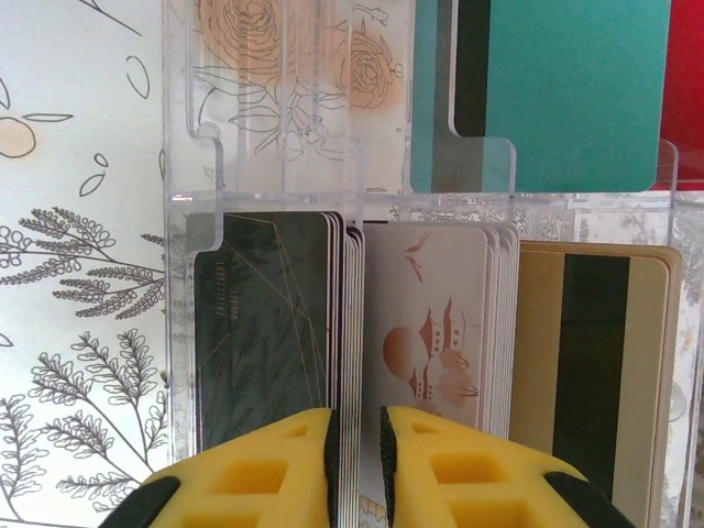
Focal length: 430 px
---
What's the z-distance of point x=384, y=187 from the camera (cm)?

16.5 centimetres

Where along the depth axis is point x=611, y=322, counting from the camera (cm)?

8.7 centimetres

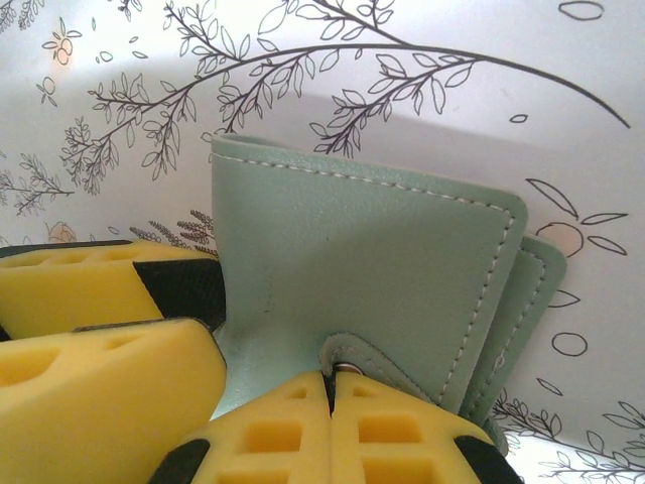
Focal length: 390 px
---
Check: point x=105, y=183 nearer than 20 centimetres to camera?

yep

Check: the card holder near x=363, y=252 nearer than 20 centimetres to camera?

yep

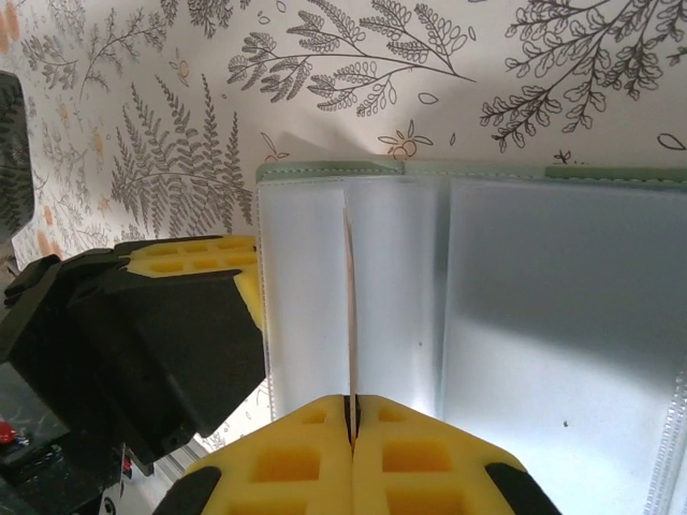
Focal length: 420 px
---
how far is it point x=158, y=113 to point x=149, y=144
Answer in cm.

2.2 centimetres

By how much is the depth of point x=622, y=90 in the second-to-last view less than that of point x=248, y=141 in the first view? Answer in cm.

6.5 centimetres

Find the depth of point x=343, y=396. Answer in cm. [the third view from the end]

9.1 centimetres

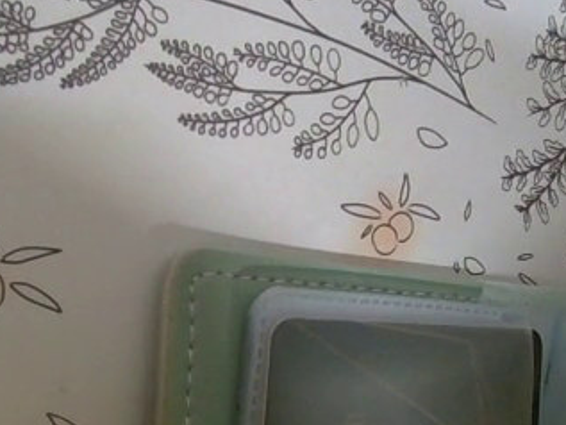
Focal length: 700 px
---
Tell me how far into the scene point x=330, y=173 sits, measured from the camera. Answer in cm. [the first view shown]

15.2 centimetres

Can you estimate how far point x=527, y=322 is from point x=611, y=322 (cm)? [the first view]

1.6 centimetres

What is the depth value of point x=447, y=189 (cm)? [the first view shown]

10.5 centimetres

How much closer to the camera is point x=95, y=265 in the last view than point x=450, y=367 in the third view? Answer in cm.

4.9 centimetres

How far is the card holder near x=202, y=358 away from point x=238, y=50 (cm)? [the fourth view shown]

4.3 centimetres

